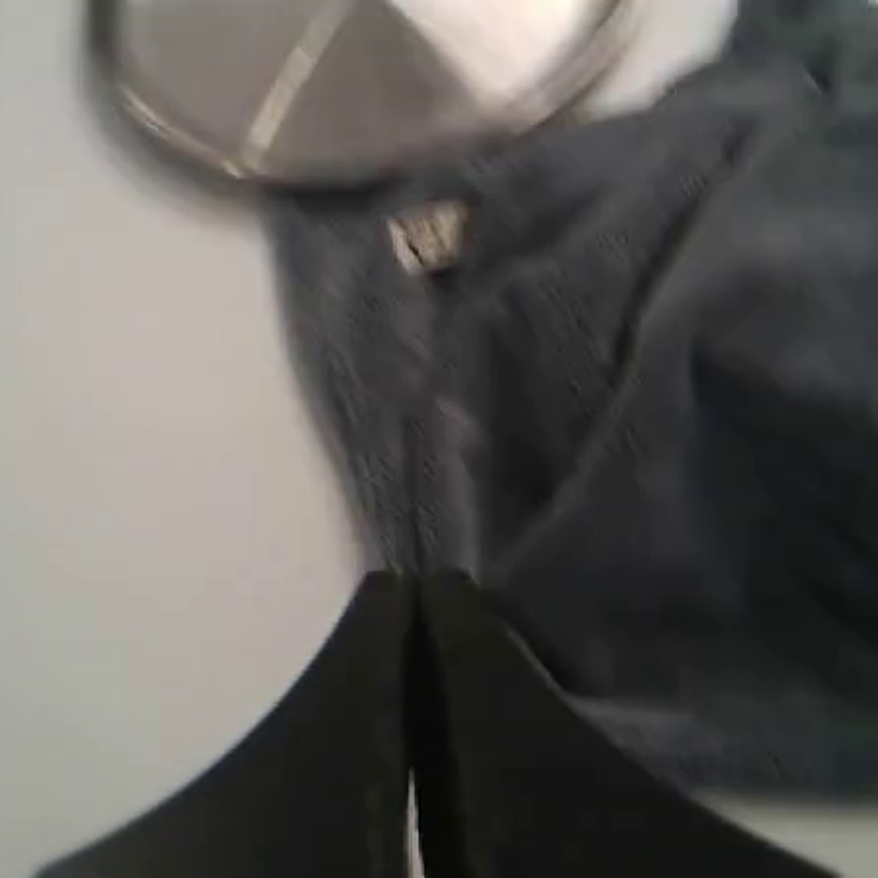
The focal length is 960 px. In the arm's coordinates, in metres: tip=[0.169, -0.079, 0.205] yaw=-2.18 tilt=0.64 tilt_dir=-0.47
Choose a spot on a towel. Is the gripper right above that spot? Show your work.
Towel: at (704, 392)
Going straight down, the gripper lands at: (472, 692)
Error right in the image ≈ 0.073 m
Error up in the image ≈ 0.089 m
Image right, in the arm's axes = (cos(yaw), sin(yaw)) = (cos(-2.18), sin(-2.18)) = (-0.572, -0.820)
Image up, in the arm's axes = (-sin(yaw), cos(yaw)) = (0.820, -0.572)
Move = error right × image right + error up × image up = 0.073 × (-0.572, -0.820) + 0.089 × (0.820, -0.572) = (0.031, -0.111) m
Goal = tip + move = (0.169, -0.079) + (0.031, -0.111) = (0.200, -0.190) m
Distance to move = √(0.031² + (-0.111)²) = 0.115 m
Lined up (within 0.02 m)? 0.115 ≥ 0.02, so no
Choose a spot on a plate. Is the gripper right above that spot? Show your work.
Plate: at (349, 81)
Going straight down, the gripper lands at: (472, 692)
Error right in the image ≈ -0.052 m
Error up in the image ≈ 0.264 m
Image right, in the arm's axes = (cos(yaw), sin(yaw)) = (cos(-2.18), sin(-2.18)) = (-0.572, -0.820)
Image up, in the arm's axes = (-sin(yaw), cos(yaw)) = (0.820, -0.572)
Move = error right × image right + error up × image up = -0.052 × (-0.572, -0.820) + 0.264 × (0.820, -0.572) = (0.246, -0.108) m
Goal = tip + move = (0.169, -0.079) + (0.246, -0.108) = (0.415, -0.187) m
Distance to move = √(0.246² + (-0.108)²) = 0.269 m
Lined up (within 0.02 m)? 0.269 ≥ 0.02, so no
